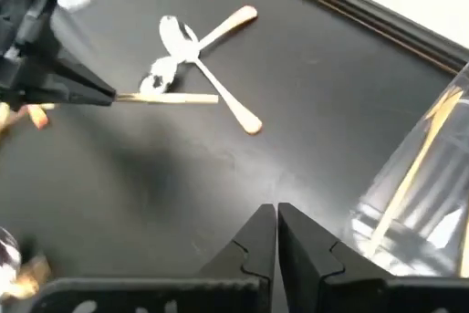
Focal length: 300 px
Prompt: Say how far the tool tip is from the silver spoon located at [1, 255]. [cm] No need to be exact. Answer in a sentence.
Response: From the end effector fingertips to the silver spoon located at [1, 255] it is 35 cm.

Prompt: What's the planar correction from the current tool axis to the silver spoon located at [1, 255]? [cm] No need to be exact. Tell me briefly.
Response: Move 27 cm to the left and 14 cm down.

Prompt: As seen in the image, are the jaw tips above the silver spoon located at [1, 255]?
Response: Yes.

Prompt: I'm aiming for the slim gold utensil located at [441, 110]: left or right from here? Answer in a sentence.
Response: The side of the gripper that the slim gold utensil located at [441, 110] is on is the right.

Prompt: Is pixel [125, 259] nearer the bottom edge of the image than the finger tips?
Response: Yes.

